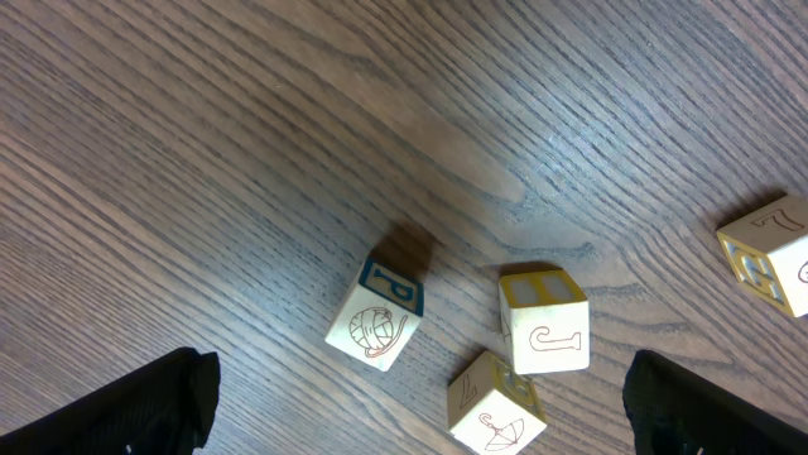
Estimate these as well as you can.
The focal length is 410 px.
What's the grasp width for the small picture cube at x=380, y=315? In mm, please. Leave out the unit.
30

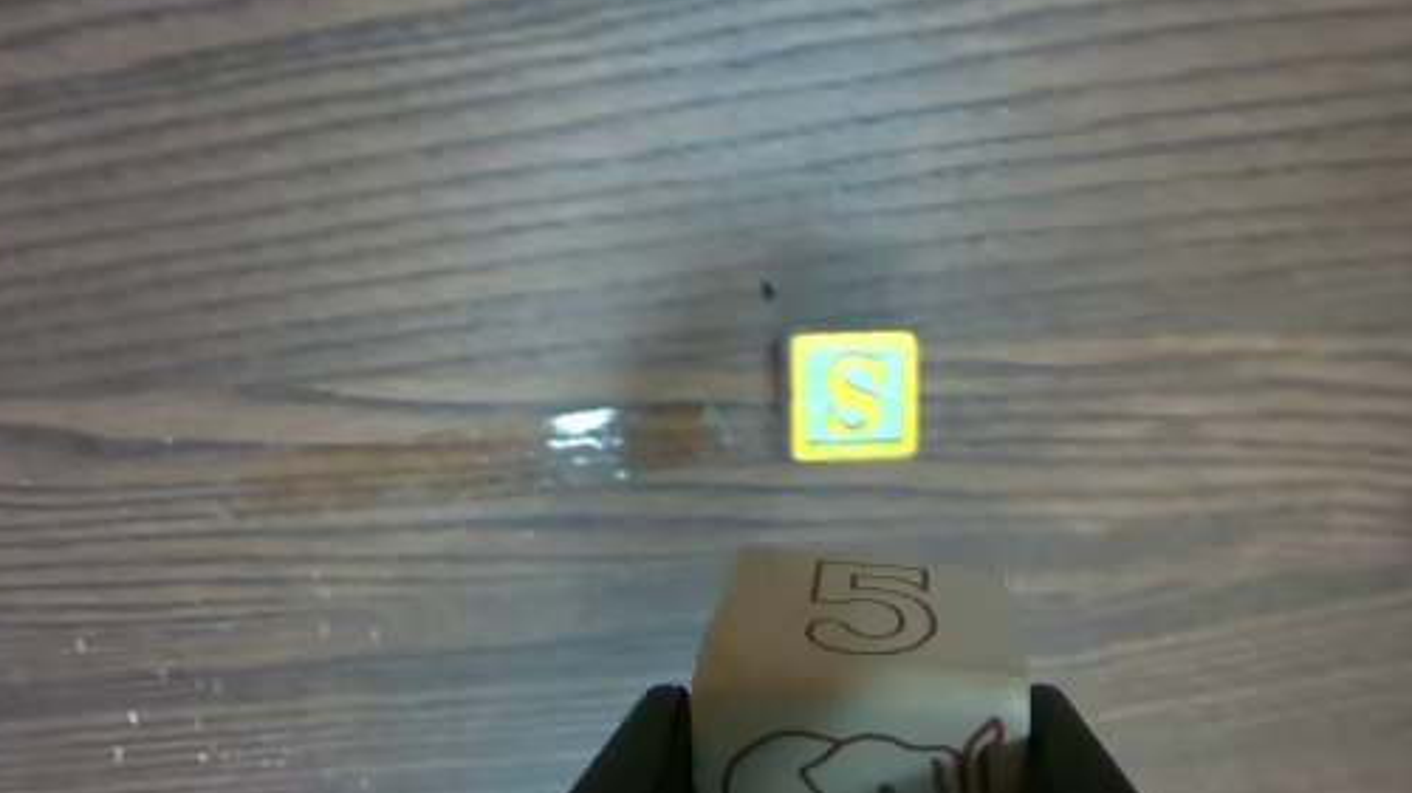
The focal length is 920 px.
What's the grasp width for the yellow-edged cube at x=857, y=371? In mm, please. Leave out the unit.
30

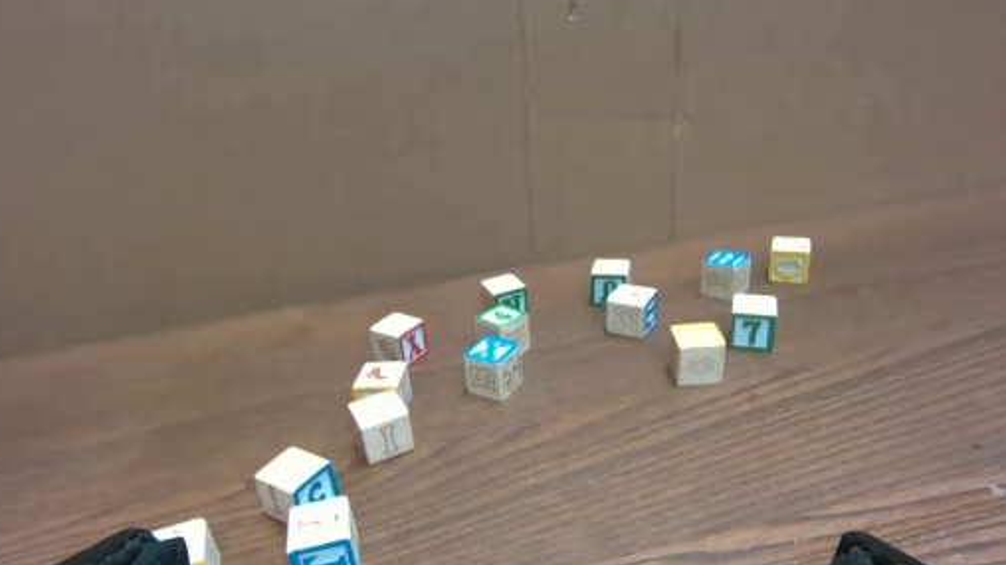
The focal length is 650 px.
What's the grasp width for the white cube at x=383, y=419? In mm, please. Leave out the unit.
30

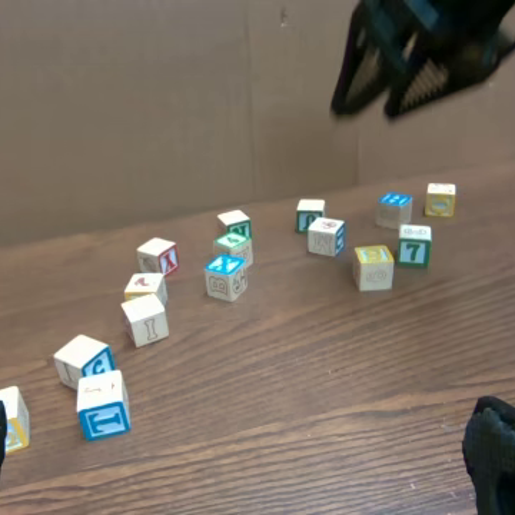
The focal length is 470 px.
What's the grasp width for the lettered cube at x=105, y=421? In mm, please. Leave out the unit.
33

